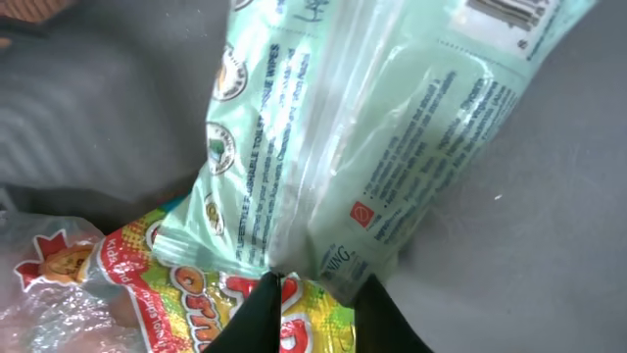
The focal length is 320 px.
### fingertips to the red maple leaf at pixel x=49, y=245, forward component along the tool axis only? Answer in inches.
0.8in

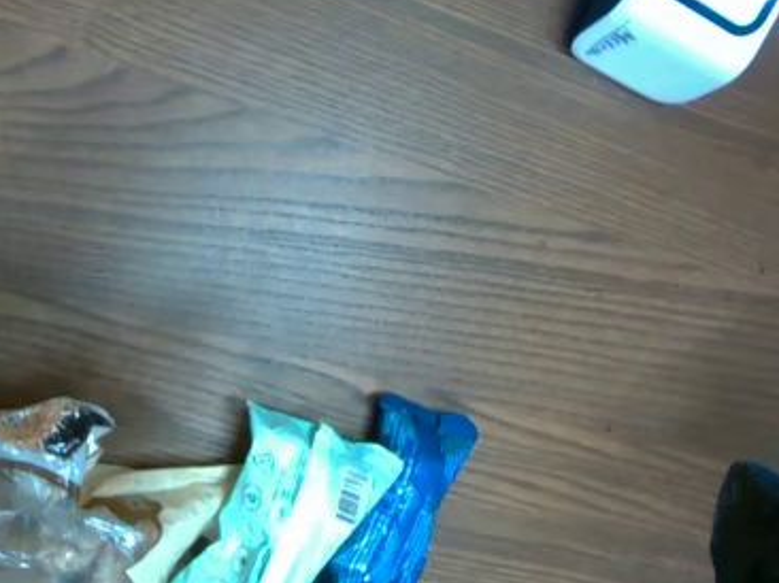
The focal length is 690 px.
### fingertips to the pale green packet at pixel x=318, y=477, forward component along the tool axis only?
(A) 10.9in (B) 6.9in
B

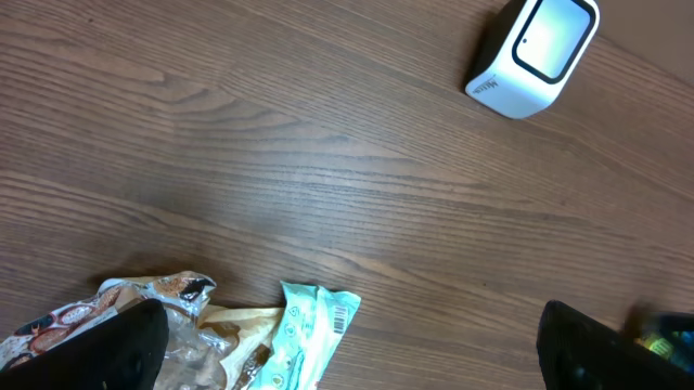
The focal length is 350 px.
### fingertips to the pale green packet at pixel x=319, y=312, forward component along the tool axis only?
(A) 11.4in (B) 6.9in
B

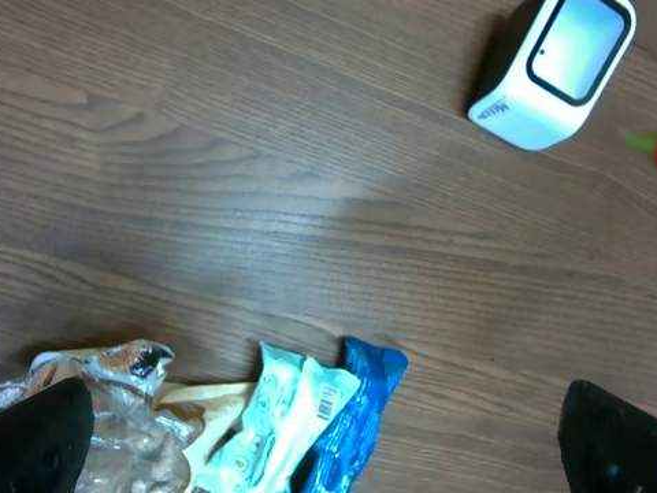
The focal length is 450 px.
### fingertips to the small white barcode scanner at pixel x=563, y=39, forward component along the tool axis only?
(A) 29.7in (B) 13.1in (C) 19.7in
B

